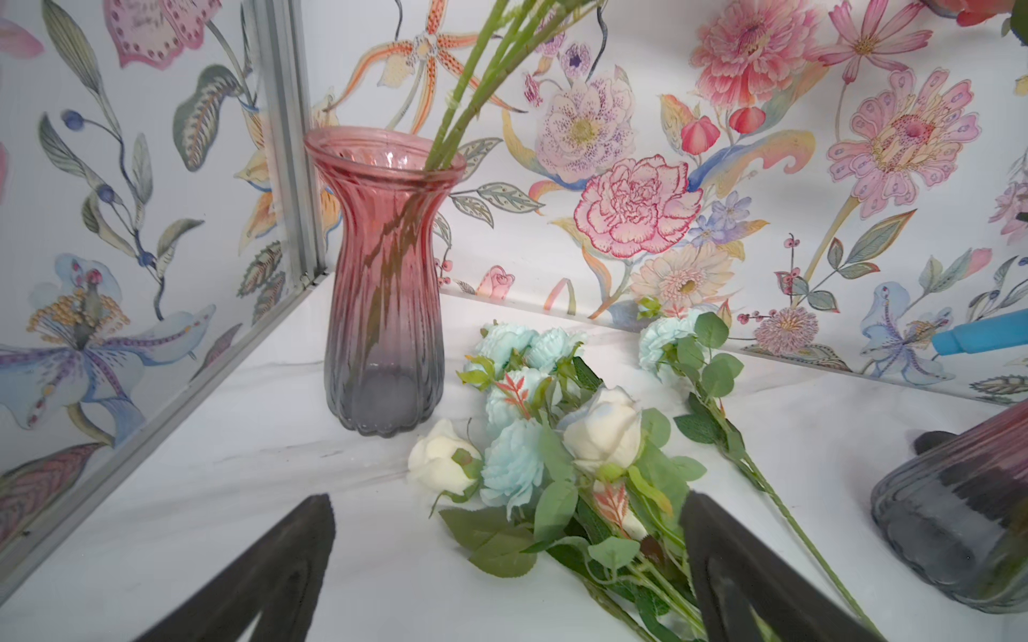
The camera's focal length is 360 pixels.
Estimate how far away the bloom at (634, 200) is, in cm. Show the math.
Real size ~ 13.1 cm
Edge pixels: (613, 167), (666, 249)
Apparent size = sqrt((666 - 613)**2 + (249 - 167)**2) = 98 px
Depth = focal length * real size / apparent size = 360 * 13.1 / 98 = 48.1 cm
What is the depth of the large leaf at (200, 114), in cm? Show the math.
Real size ~ 9.7 cm
Edge pixels: (180, 154), (225, 67)
Apparent size = sqrt((225 - 180)**2 + (154 - 67)**2) = 98 px
Depth = focal length * real size / apparent size = 360 * 9.7 / 98 = 35.6 cm
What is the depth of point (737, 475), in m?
0.34
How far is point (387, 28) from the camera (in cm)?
40.0
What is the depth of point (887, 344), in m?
0.55
